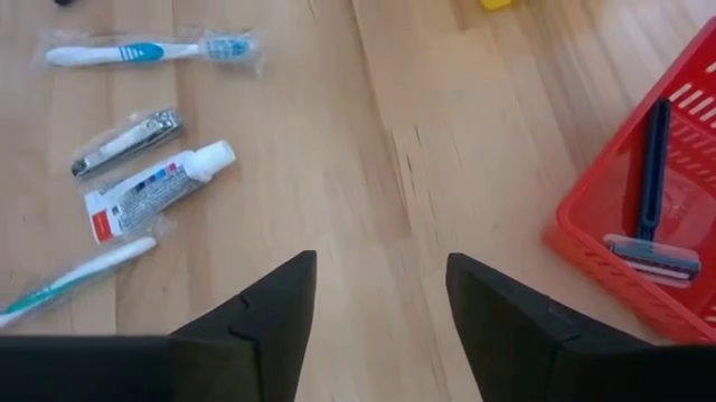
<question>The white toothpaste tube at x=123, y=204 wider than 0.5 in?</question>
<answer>yes</answer>
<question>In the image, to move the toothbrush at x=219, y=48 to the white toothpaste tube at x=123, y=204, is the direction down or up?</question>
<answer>down</answer>
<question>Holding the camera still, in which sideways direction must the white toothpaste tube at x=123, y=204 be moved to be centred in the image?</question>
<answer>right</answer>
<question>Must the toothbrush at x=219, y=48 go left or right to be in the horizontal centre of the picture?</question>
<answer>right</answer>
